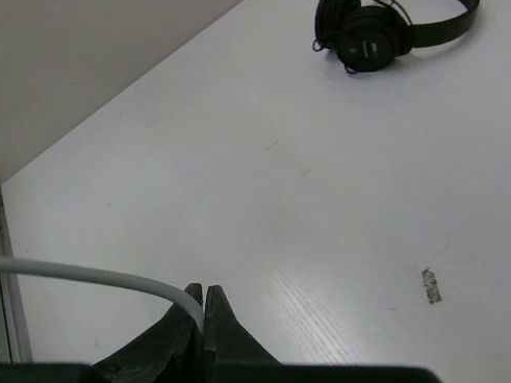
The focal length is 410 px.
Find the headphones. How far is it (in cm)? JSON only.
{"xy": [369, 35], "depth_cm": 44.0}
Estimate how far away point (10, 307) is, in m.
0.545
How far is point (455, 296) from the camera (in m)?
0.328
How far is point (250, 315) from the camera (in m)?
0.392
